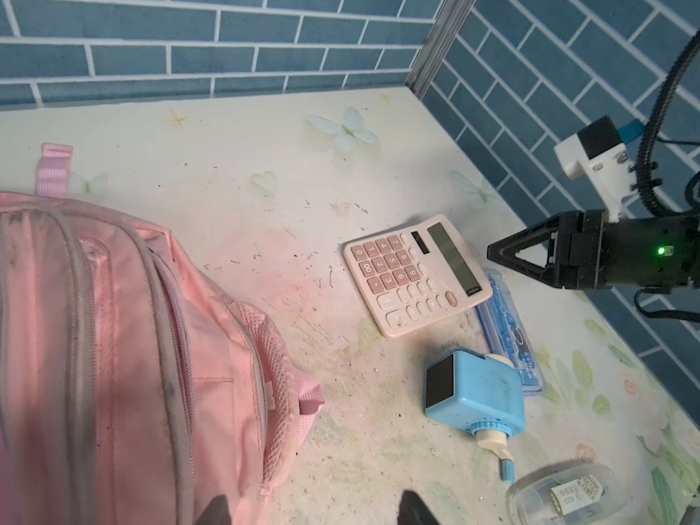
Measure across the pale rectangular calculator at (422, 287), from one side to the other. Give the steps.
Actual span ≈ 11.7 cm
Edge pixels: (400, 228), (436, 321)
Span in pixels = √((436 - 400)² + (321 - 228)²) = 100 px
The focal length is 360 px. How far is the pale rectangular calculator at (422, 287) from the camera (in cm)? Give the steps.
Distance = focal length × actual span / span in pixels = 360 × 11.7 / 100 = 42.1 cm
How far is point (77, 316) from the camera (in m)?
0.210
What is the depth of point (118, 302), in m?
0.225
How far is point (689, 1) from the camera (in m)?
0.420
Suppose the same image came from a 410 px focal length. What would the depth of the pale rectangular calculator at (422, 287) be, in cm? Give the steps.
Distance = focal length × actual span / span in pixels = 410 × 11.7 / 100 = 48.0 cm
